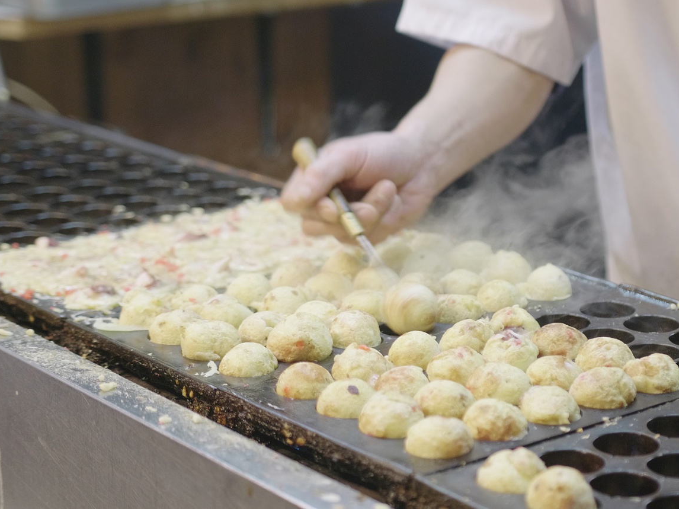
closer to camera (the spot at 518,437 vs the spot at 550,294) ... The spot at 518,437
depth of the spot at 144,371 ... 40.8 in
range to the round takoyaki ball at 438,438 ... 34.1 in
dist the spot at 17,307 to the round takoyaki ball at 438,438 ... 18.4 in
